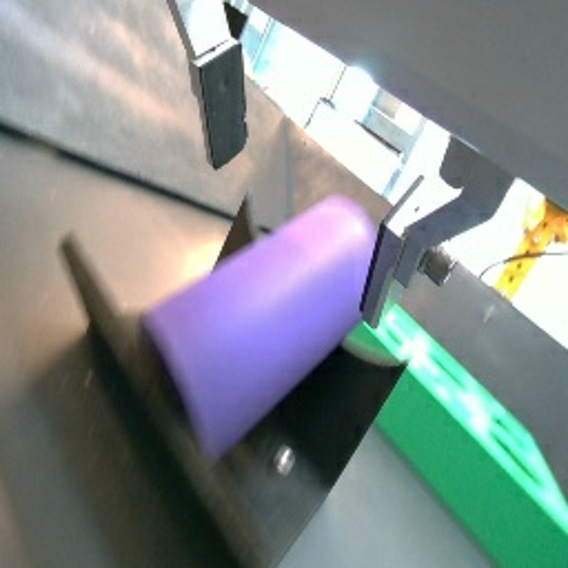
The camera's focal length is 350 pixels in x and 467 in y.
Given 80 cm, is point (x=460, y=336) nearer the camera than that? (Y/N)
Y.
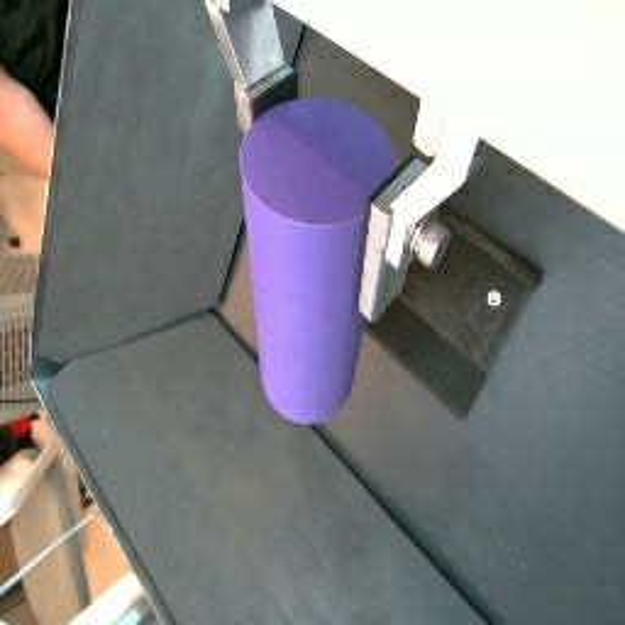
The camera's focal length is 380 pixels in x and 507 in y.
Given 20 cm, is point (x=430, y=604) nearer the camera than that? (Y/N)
N.
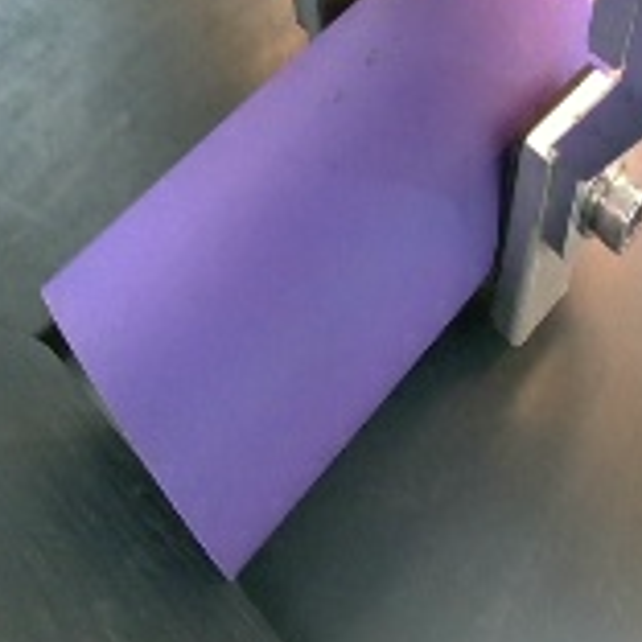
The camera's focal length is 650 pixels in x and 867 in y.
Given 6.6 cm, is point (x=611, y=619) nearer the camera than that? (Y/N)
N.
